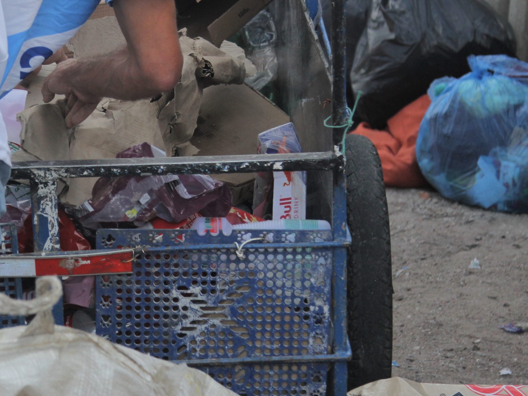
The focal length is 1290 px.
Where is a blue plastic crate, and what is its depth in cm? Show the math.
Pixel: (229, 310)
Edge pixels: (100, 245), (327, 346)
Size in the image = √((327 − 100)² + (346 − 245)²) = 248 px
Actual size ≈ 41.1 cm
Depth = focal length × actual size / size in the image = 1290 × 41.1 / 248 = 213.8 cm
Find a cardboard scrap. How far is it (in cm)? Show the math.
Pixel: (126, 117)
Edge pixels: (13, 159), (249, 64)
Size in the image = √((249 − 13)² + (159 − 64)²) = 254 px
Actual size ≈ 48.7 cm
Depth = focal length × actual size / size in the image = 1290 × 48.7 / 254 = 247.3 cm
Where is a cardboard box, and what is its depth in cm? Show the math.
Pixel: (234, 129)
Edge pixels: (233, 203), (236, 85)
Size in the image = √((236 − 233)² + (203 − 85)²) = 118 px
Actual size ≈ 24.6 cm
Depth = focal length × actual size / size in the image = 1290 × 24.6 / 118 = 268.9 cm
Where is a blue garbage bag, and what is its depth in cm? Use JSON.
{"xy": [500, 137], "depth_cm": 369.5}
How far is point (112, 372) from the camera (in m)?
1.671
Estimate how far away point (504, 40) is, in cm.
397.8
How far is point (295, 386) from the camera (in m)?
2.169
